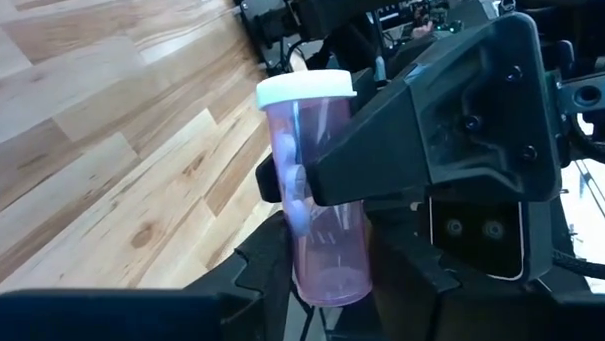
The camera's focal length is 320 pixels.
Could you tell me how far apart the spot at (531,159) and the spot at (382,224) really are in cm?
around 6.4 centimeters

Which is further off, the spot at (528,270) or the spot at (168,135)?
the spot at (168,135)

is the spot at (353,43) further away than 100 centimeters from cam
yes

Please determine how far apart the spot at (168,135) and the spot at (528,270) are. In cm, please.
around 40.8 centimeters

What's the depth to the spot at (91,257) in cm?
around 32.4 centimeters

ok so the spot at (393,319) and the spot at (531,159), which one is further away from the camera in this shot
the spot at (531,159)

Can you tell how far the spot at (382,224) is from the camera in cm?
around 9.3 centimeters

